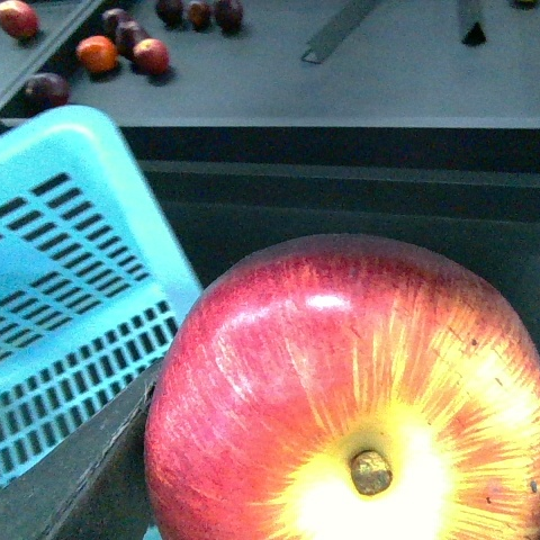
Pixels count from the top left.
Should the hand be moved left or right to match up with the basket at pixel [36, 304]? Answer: left
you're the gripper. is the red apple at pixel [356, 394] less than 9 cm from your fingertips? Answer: yes
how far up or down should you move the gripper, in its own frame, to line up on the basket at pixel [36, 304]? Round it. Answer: down by 13 cm
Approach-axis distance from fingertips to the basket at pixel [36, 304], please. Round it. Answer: 22 cm
